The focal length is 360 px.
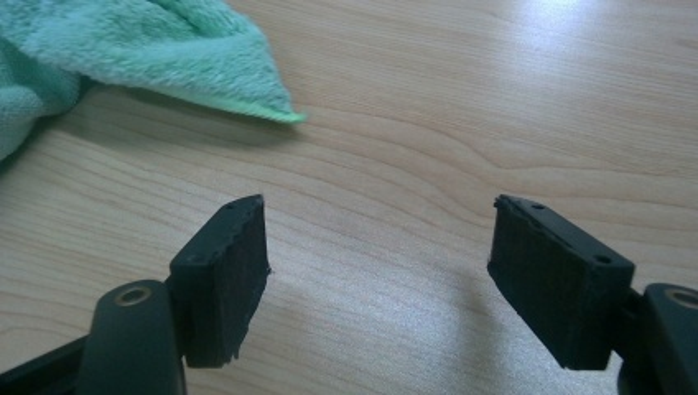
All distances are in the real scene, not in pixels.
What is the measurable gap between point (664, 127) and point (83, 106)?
26.7 cm

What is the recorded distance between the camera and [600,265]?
62 mm

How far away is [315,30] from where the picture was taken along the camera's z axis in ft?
0.662

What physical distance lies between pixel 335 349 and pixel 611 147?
135 mm

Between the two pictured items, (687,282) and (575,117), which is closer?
(687,282)

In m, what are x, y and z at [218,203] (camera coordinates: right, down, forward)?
(-0.051, 0.002, 0.141)

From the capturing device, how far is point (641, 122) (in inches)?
5.91

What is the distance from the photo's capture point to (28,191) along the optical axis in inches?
5.90

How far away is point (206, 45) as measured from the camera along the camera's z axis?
0.158m

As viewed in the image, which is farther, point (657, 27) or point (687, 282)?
point (657, 27)

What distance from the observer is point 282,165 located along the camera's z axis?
0.149 m

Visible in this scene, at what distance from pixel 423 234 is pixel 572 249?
6.3 cm

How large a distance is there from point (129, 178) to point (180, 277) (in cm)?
11.0

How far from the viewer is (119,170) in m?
0.153

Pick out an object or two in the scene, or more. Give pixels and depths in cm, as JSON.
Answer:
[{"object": "cloth", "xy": [155, 50], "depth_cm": 15.5}]

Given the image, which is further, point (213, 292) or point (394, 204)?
point (394, 204)

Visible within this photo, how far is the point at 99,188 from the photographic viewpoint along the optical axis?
0.149 metres

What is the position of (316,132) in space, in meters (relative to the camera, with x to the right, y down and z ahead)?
(-0.014, -0.029, 0.158)
